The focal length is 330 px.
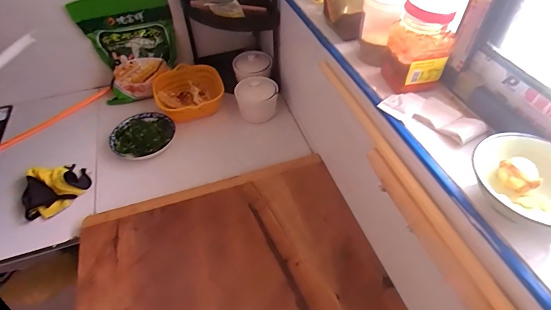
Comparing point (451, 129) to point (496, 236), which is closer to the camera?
point (496, 236)

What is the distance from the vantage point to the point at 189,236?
72.5 centimetres

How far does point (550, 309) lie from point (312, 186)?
1.638 feet

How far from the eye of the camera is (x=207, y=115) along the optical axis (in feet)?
3.29

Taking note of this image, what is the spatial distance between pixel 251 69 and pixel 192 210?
517 mm

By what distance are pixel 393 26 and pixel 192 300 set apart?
61.6cm

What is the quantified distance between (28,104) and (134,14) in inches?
18.33

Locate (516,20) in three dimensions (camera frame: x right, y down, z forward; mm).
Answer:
(333, -186, 454)

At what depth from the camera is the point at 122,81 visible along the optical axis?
41.57 inches

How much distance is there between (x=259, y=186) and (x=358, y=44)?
0.39 metres

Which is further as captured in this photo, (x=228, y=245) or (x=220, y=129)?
(x=220, y=129)

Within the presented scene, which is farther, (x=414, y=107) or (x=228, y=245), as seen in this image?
(x=228, y=245)

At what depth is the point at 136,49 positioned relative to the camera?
105.4 cm

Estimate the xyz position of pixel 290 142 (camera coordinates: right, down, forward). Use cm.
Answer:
(4.5, -3.7, 99.8)

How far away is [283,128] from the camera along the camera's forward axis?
1.00 m

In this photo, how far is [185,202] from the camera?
789mm

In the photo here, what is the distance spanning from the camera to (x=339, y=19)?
0.65 m

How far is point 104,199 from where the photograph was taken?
864mm

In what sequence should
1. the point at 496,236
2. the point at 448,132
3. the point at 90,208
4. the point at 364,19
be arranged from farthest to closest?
1. the point at 90,208
2. the point at 364,19
3. the point at 448,132
4. the point at 496,236

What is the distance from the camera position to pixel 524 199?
1.249 ft

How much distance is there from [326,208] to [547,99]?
0.45 meters

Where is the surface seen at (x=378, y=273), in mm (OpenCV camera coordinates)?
(205, 236, 655)

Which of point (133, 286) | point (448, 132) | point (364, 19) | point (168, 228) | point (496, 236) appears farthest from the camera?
point (168, 228)
